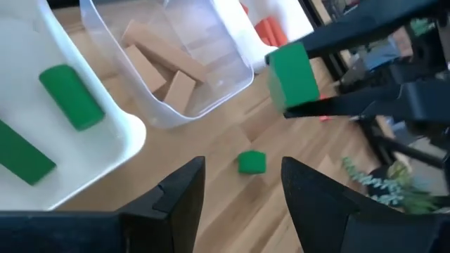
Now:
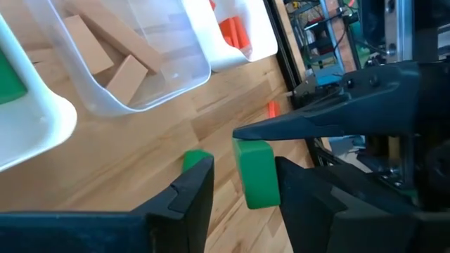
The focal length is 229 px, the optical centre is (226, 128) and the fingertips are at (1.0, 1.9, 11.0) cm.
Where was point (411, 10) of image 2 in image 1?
out of view
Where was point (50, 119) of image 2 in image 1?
[124, 135]
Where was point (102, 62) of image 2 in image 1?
[157, 81]
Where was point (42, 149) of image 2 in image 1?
[120, 162]
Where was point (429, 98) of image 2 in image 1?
out of view
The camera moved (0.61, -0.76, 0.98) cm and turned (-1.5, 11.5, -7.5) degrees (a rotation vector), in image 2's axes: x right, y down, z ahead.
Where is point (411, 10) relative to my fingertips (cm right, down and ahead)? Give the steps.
In image 1: out of view, so can't triangulate
Estimated depth ≈ 10.7 cm
Right of the camera ≈ 8.8 cm
Down from the camera ≈ -5.6 cm
From the fingertips = (right, down, depth) - fingertips = (8.8, -5.6, 10.7) - (1.0, 1.9, 11.0) = (7.8, -7.5, -0.3) cm
Between the fingers? no
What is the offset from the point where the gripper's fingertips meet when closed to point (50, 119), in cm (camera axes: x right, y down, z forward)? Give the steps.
In image 1: (124, 135)
Lens distortion: small, but there's too little parallax to triangulate reliably
Estimated depth ≈ 20.1 cm
Right of the camera ≈ -15.7 cm
Down from the camera ≈ -0.9 cm
From the fingertips = (right, down, depth) - fingertips = (-15.7, -0.9, 20.1) - (1.0, 1.9, 11.0) = (-16.7, -2.8, 9.1) cm
Between the fingers? no
